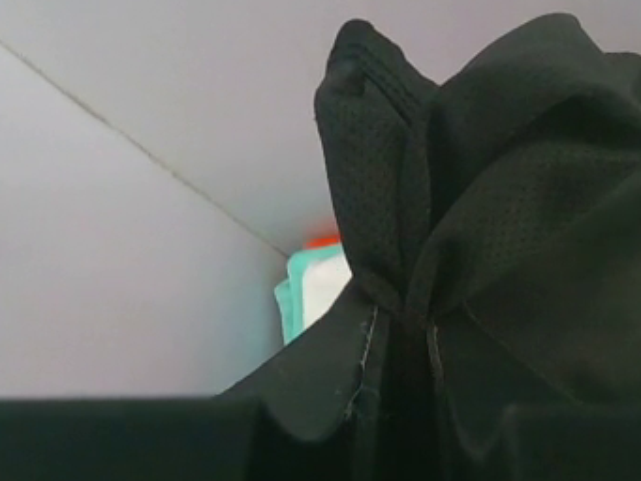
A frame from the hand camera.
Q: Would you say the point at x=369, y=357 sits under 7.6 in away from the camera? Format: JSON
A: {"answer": true}
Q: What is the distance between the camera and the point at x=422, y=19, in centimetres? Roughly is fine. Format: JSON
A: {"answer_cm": 26}
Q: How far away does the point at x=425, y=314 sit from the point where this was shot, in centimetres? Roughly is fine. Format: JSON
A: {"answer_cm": 11}
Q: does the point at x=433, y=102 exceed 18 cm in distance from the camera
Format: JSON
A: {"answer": false}
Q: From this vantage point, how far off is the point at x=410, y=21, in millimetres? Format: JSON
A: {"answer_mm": 262}
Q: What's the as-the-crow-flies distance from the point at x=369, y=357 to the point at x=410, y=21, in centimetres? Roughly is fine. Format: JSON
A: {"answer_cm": 19}
